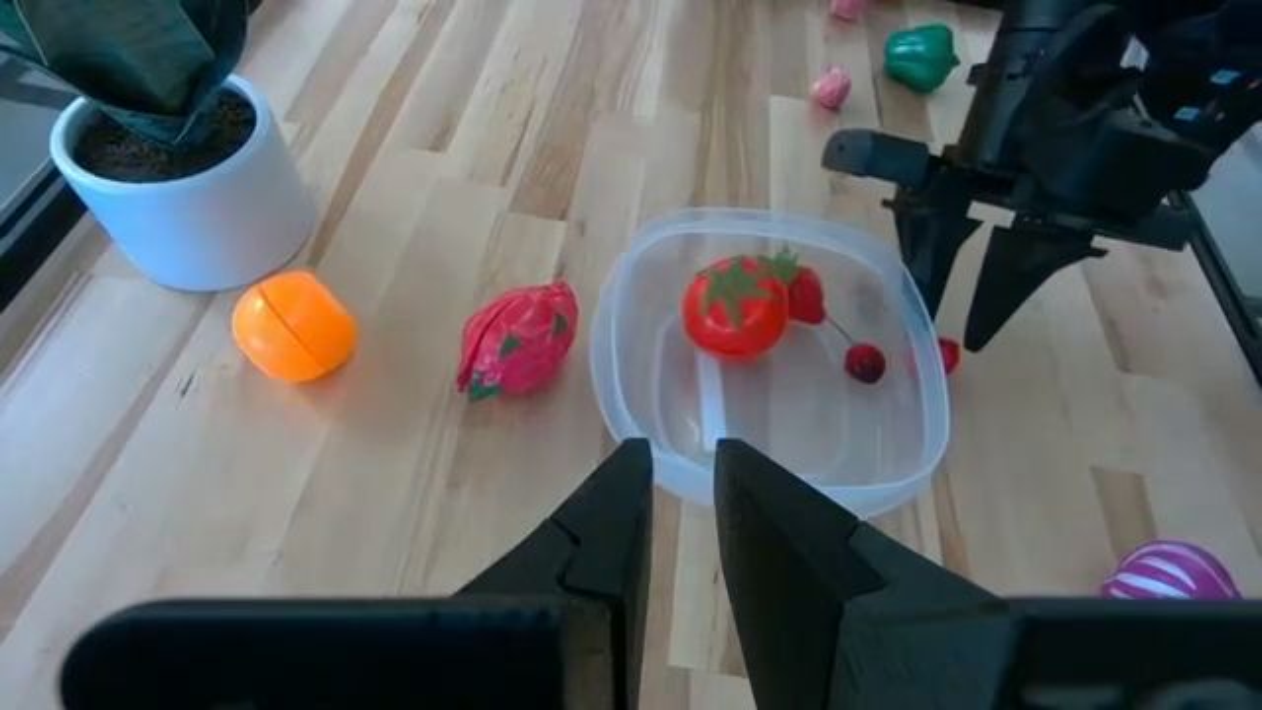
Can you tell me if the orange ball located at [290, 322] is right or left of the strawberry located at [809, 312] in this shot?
left

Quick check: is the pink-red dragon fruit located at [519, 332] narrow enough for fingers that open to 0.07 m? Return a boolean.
true

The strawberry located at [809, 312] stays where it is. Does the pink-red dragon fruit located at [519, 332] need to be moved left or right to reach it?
right

